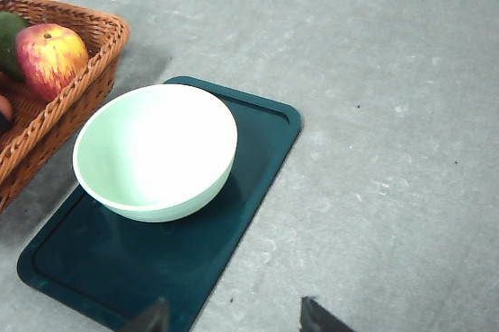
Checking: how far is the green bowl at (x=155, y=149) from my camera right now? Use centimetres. about 38.2 centimetres
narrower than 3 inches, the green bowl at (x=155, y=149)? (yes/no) no
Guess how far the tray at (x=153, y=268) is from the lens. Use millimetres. about 336 millimetres
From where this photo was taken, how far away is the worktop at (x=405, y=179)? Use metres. about 0.363 metres
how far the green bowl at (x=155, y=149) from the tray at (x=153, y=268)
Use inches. about 4.6 inches
